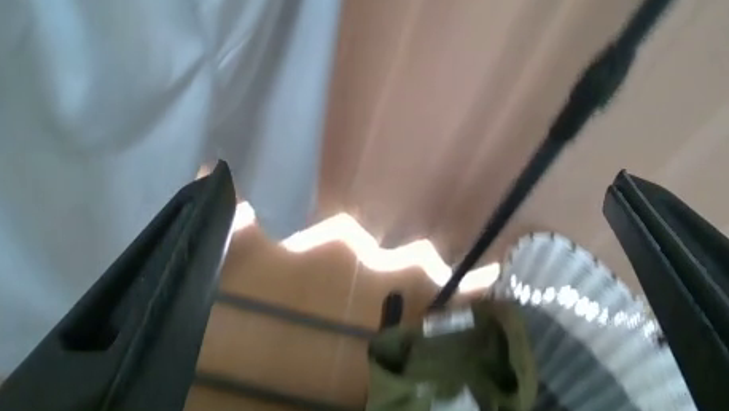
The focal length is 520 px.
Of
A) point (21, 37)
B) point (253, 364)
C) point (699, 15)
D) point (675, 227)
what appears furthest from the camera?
point (253, 364)

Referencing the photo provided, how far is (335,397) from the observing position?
3.109 feet

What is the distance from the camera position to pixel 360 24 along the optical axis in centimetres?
75.1

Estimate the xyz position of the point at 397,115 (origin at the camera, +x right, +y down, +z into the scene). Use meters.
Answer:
(0.056, -0.153, 0.883)

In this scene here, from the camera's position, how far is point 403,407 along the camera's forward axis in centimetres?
59.8

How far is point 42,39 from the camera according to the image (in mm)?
426

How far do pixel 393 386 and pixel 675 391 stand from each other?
0.367 metres

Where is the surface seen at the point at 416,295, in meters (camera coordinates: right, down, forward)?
(0.110, 0.190, 1.089)

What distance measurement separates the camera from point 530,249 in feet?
2.531

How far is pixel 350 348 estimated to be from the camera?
1.002 meters

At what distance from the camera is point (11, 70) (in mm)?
427

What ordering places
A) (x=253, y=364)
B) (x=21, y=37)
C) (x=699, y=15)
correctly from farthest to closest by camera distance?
(x=253, y=364)
(x=699, y=15)
(x=21, y=37)

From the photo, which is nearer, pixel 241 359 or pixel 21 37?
pixel 21 37

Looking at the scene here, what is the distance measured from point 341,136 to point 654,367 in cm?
60.7

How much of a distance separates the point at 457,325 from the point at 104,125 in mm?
424

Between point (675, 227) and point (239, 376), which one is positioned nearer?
point (675, 227)

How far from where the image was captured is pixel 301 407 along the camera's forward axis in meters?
0.927

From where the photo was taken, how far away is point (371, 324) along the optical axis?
3.403 ft

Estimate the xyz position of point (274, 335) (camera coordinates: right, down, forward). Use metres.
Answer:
(-0.169, 0.246, 0.984)

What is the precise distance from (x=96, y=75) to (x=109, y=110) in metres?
0.041

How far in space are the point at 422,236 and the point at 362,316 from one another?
244mm

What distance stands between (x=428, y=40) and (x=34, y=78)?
20.04 inches

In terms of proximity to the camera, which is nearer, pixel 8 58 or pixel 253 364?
pixel 8 58
